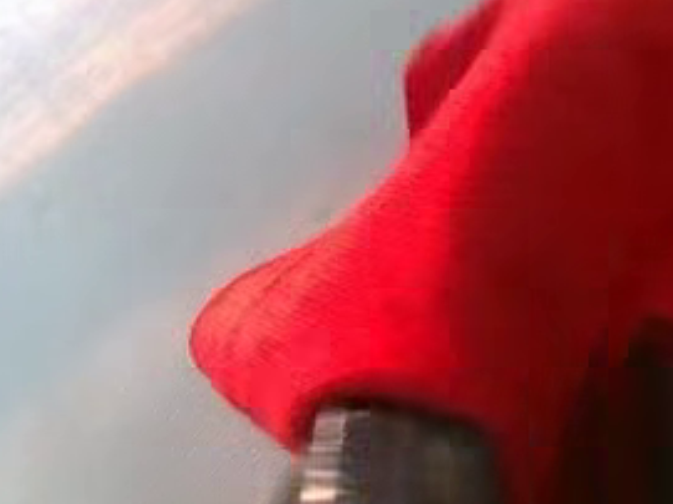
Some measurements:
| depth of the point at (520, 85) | 3.4 in |
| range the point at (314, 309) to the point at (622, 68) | 1.5 in |
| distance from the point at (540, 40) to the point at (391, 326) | 1.3 in |
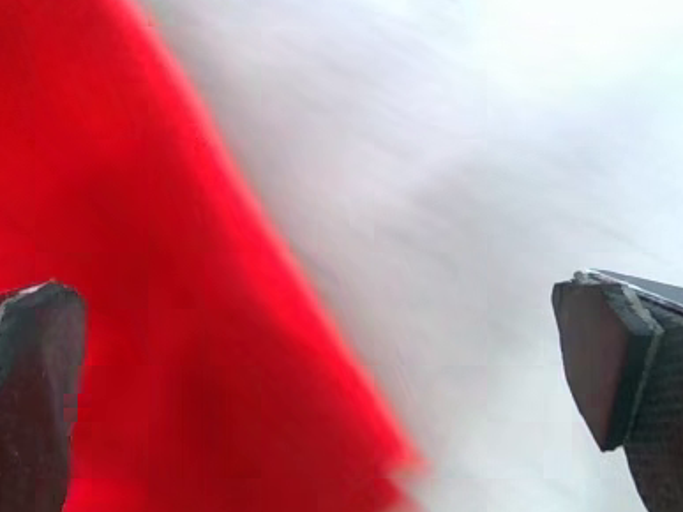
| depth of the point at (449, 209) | 5.7 in |
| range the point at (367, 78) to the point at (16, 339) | 4.1 in |
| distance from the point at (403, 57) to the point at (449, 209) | 1.5 in |
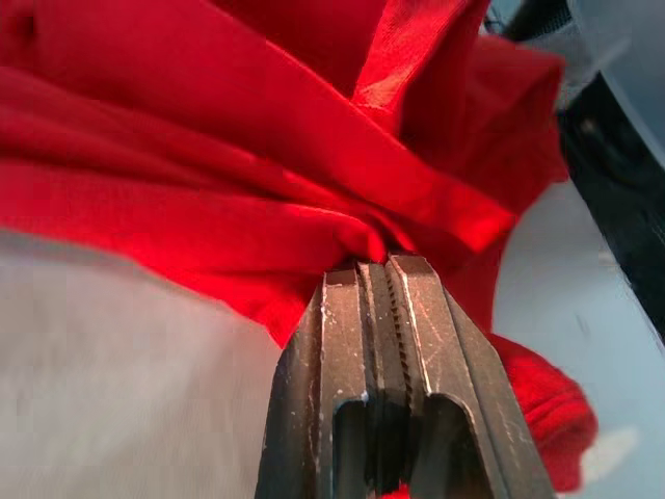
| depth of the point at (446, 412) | 2.2 in |
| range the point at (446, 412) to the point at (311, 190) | 2.1 in |
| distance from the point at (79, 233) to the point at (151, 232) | 0.6 in |
